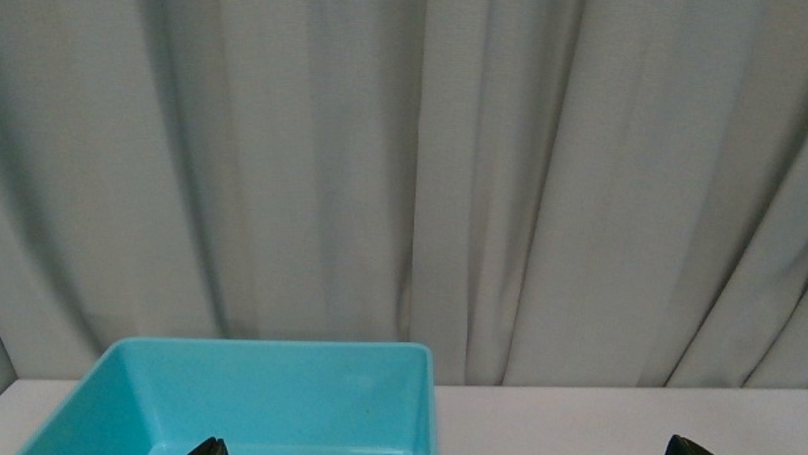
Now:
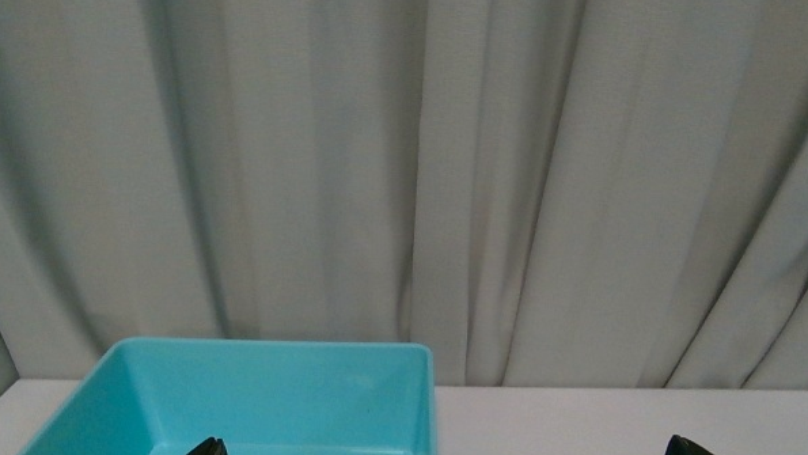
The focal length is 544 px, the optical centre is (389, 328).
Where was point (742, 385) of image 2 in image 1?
[742, 384]
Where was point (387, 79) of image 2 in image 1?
[386, 78]
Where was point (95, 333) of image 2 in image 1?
[93, 333]
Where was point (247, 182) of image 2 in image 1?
[246, 181]
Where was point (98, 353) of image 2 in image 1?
[96, 354]
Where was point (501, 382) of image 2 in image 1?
[501, 381]
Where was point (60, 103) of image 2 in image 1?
[58, 103]
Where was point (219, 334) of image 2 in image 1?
[218, 334]
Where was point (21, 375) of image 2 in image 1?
[19, 376]
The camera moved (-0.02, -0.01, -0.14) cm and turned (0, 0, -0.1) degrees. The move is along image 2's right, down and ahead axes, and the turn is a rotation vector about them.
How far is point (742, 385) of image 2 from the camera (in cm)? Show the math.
In image 1: (742, 384)
Lens distortion: small
With the camera's turn undone = (742, 384) rotated by (0, 0, 0.1) degrees = (742, 385)
Disparity in x = 742 - 742 = 0 px, too small to triangulate
Depth ≈ 54.8 cm
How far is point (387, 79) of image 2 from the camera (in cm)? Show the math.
In image 1: (386, 78)
Lens distortion: small
With the camera's turn undone = (386, 78) rotated by (0, 0, 0.1) degrees = (386, 78)
Disparity in x = 386 - 387 = -1 px, too small to triangulate
Depth ≈ 38.1 cm
